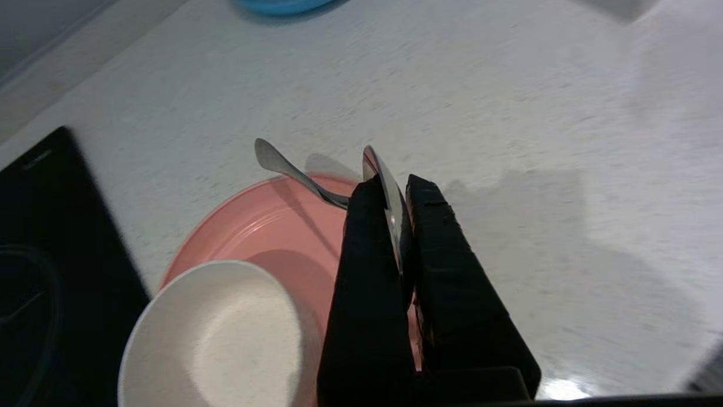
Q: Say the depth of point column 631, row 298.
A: 215 millimetres.
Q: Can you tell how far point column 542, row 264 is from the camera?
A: 235 millimetres.
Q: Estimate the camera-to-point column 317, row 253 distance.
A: 272 millimetres.
